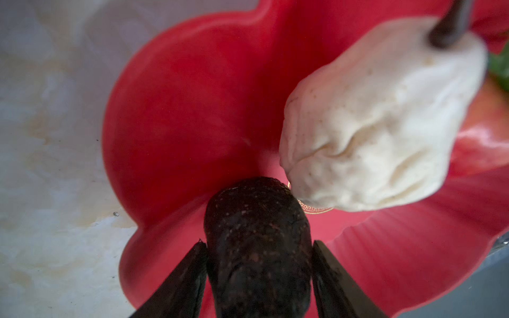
Prompt: In this image, is the cream pear located at (380, 118) less than 6 centimetres from the tips of the fingers? (Y/N)
Response: N

Prompt: Give the two-axis move, ignoring depth, that centers the gripper on the fruit bowl located at (179, 96). No need to be exact.
Response: I'd say 3 centimetres to the left and 8 centimetres up.

Prompt: depth of the fruit bowl located at (179, 96)
No need to be exact.
Response: It's about 6 centimetres away.

